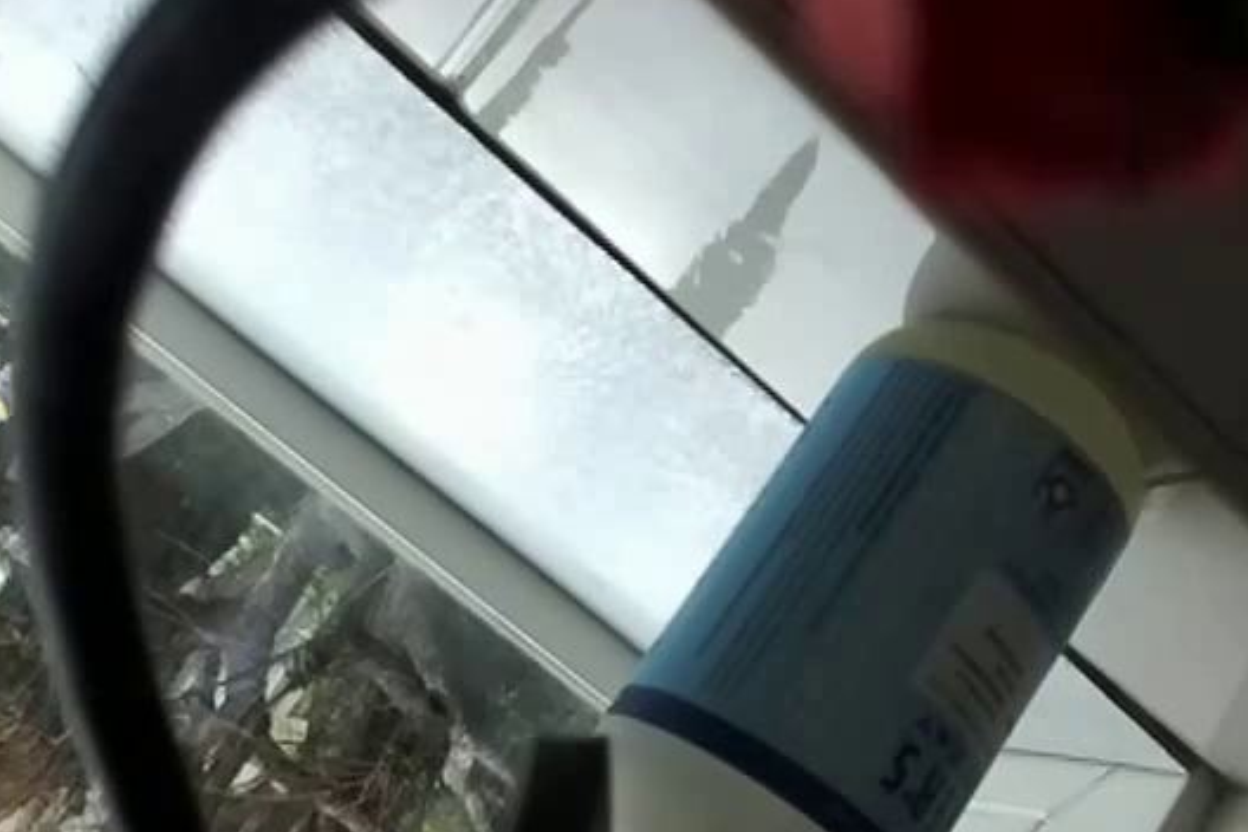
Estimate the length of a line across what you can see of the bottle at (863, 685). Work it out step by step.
Actual size: about 6.3 cm
Endpoints: (702, 575), (985, 769)
Apparent size = sqrt((985 - 702)^2 + (769 - 575)^2) = 343 px
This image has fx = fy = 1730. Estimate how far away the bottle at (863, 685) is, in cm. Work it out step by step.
Depth = focal length * actual size / apparent size = 1730 * 6.3 / 343 = 31.8 cm
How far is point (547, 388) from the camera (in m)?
0.515
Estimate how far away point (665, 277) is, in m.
0.402
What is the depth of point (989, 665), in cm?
31.4
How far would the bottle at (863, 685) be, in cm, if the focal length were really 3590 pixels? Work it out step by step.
Depth = focal length * actual size / apparent size = 3590 * 6.3 / 343 = 65.9 cm
